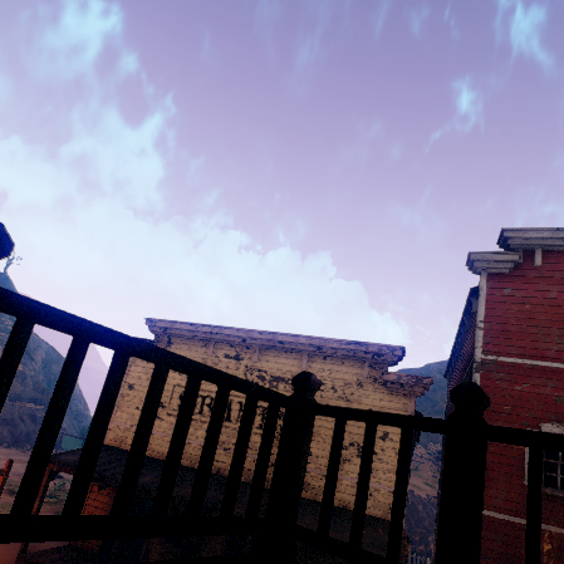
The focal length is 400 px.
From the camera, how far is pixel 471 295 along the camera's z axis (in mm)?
12592

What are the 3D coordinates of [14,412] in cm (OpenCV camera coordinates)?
(-2542, 1245, 3601)

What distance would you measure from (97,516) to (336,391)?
35.8ft

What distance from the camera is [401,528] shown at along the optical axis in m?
1.88

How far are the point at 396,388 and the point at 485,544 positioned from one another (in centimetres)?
425

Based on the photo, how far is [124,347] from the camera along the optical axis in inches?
61.9

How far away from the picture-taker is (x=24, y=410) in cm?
3731

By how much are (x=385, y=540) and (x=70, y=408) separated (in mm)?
59258

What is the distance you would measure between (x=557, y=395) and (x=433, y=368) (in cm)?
5436

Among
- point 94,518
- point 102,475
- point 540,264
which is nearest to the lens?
point 94,518

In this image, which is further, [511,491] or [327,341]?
[327,341]

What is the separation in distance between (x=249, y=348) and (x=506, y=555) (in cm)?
884

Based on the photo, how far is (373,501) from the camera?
10.3m

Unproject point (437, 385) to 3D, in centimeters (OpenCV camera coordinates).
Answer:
(2200, 1485, 5651)

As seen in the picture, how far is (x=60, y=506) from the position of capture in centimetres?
1963

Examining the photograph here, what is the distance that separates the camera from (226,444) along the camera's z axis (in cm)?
1211

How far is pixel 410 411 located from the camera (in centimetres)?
1101

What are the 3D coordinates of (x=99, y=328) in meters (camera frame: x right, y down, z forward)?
(-0.70, 0.18, 1.50)

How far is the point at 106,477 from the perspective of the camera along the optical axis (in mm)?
10562

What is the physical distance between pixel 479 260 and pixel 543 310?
218cm

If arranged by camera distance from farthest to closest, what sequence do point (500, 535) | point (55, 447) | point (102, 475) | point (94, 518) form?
point (55, 447), point (102, 475), point (500, 535), point (94, 518)

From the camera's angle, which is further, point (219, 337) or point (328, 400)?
point (219, 337)

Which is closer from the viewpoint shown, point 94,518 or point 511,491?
point 94,518
